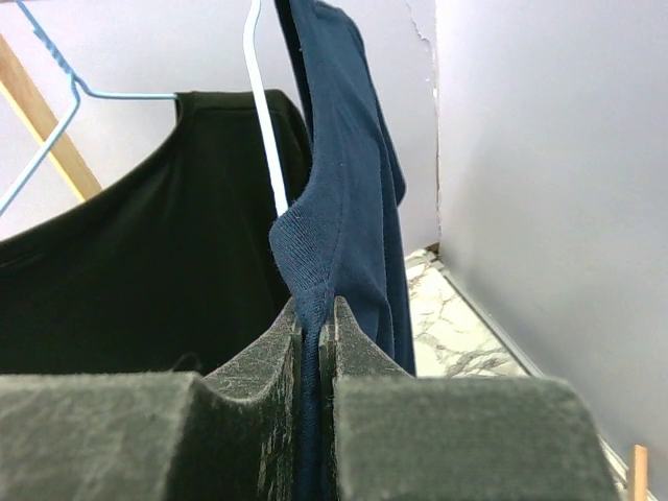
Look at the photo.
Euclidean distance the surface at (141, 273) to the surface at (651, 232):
0.469 meters.
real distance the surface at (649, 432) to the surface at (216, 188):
0.563 meters.
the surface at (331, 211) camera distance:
0.143 meters.
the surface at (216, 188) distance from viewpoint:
0.393 meters.
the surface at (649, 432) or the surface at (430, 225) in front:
The surface at (649, 432).
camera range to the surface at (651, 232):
0.380 meters.
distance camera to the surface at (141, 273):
0.361 meters.
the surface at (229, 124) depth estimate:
0.390 meters.
